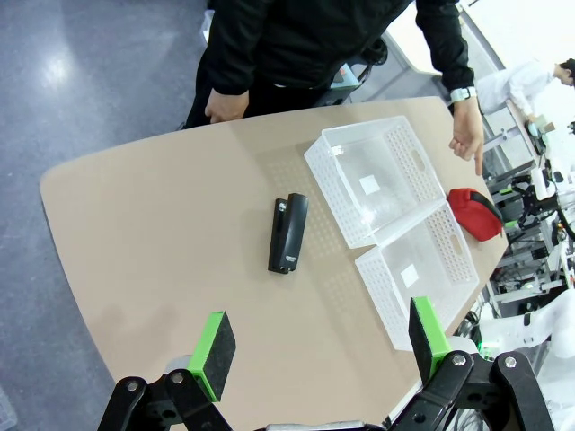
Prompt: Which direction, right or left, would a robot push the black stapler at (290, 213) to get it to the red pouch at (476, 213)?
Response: right

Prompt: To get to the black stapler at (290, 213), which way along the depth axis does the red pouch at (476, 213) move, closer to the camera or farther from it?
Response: closer

